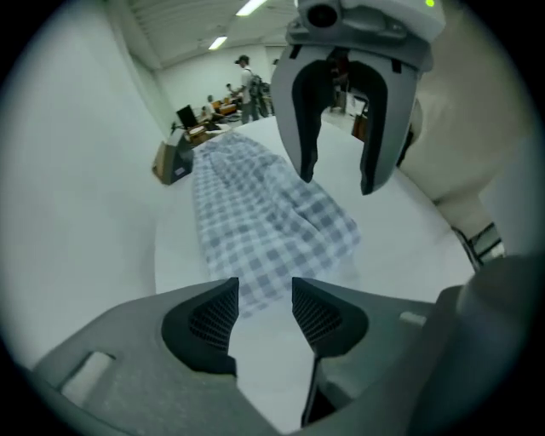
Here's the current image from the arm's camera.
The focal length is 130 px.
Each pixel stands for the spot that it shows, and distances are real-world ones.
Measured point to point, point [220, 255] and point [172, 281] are 4.4 inches apart.
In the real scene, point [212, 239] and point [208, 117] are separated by 175.8 inches, point to point.
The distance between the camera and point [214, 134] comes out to 80.4 inches.
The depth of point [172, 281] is 7.2 inches.
